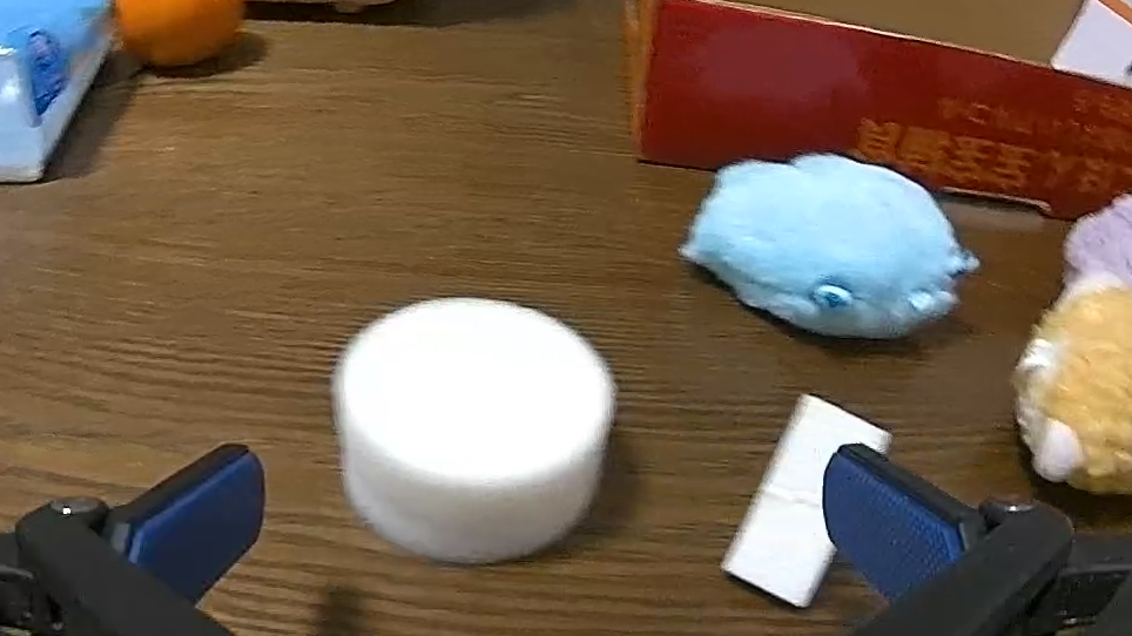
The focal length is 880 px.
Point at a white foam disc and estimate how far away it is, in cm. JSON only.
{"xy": [476, 423], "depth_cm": 17.4}
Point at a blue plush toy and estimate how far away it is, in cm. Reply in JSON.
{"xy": [834, 247], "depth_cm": 24.6}
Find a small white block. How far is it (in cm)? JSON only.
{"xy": [799, 499], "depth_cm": 17.7}
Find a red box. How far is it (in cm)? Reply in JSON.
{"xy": [846, 76], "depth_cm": 31.7}
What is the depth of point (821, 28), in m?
0.307
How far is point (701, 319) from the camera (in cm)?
26.4
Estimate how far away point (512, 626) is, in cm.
17.0
